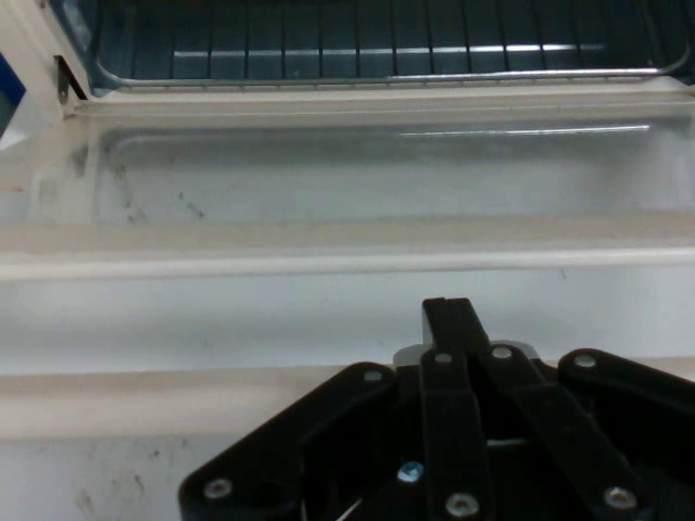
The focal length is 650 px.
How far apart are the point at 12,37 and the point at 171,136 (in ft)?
0.406

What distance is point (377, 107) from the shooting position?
0.430m

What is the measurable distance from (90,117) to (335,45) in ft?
0.572

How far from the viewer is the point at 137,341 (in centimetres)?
41.7

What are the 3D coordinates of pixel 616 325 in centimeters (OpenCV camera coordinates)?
(17.0, 4.2, 41.9)

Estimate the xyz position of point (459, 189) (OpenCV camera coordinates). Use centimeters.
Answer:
(7.9, -5.0, 46.2)

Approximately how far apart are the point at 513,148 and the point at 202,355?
10.13 inches

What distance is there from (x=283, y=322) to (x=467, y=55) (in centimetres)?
22.8

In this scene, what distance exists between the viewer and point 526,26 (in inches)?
18.59

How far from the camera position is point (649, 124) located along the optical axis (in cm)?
45.9

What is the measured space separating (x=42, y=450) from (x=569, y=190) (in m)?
0.374

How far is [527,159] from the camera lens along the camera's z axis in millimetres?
465

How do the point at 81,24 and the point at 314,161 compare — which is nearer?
the point at 81,24

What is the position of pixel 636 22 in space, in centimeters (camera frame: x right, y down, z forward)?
(20.4, -16.8, 46.8)

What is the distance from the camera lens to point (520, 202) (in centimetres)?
45.4

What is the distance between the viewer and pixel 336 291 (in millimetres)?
430

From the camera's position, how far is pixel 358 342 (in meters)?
0.415

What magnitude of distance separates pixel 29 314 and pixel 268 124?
7.78 inches

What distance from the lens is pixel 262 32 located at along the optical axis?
47.3 cm
